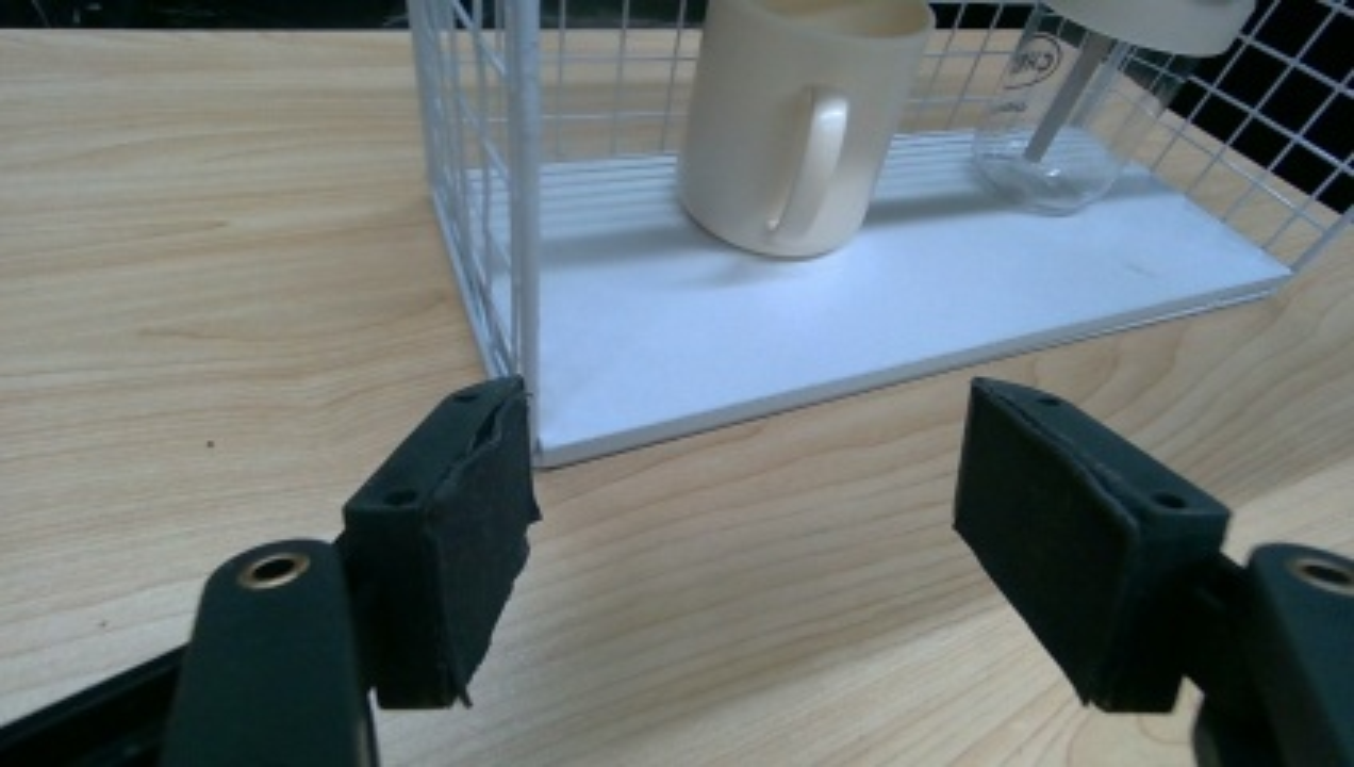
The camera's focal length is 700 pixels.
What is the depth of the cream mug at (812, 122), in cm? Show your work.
Actual size ≈ 7.6 cm
Edges: (690, 99), (891, 137)
Size in the image = sqrt((891 - 690)^2 + (137 - 99)^2) = 205 px
Distance = focal length * actual size / size in the image = 700 * 7.6 / 205 = 26.0 cm
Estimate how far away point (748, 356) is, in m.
0.25
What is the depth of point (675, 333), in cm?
25.0
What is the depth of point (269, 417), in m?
0.22
